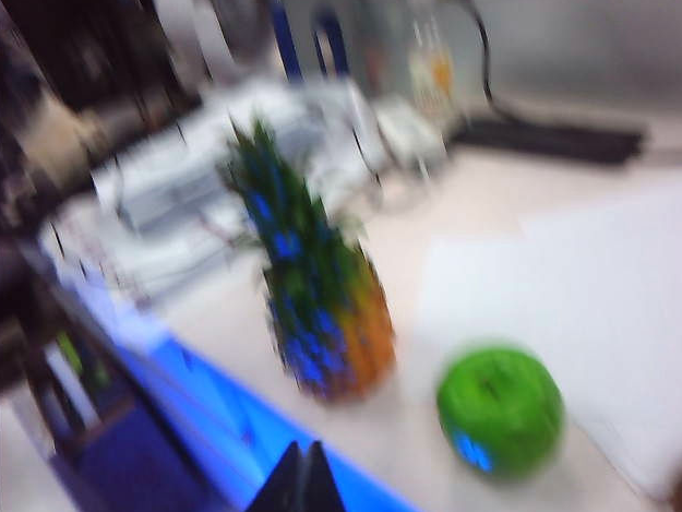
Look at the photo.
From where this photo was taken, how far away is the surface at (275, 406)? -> 0.424 metres
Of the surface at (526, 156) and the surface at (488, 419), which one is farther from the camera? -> the surface at (526, 156)
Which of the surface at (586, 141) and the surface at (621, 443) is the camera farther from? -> the surface at (586, 141)
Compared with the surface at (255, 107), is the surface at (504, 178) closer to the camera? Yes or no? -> yes
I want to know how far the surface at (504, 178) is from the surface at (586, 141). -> 0.120 metres
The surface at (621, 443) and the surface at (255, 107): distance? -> 0.678 metres
